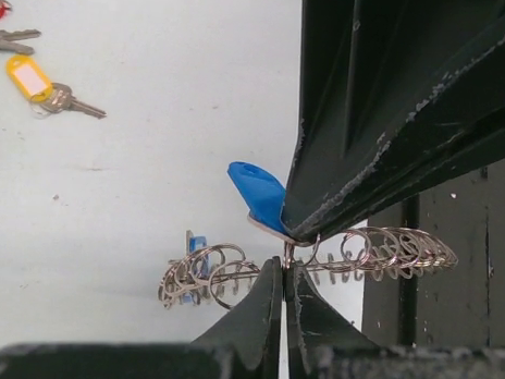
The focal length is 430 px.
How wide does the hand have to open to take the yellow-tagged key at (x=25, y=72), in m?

approximately 0.023 m

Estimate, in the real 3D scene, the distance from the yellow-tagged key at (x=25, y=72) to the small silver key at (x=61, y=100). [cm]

approximately 3.8 cm

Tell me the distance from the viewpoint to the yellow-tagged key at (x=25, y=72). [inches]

approximately 13.6 in

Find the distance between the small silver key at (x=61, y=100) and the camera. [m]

approximately 0.344 m

